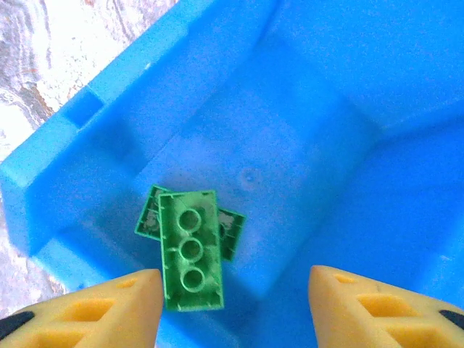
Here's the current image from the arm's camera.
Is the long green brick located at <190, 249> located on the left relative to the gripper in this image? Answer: yes
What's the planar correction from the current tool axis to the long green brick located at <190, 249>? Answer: To line the gripper up with the long green brick located at <190, 249> in its own frame, it should move 24 mm left and 32 mm down.
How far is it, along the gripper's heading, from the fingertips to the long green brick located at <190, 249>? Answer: In the gripper's forward direction, the gap from the tips to the long green brick located at <190, 249> measures 54 mm.
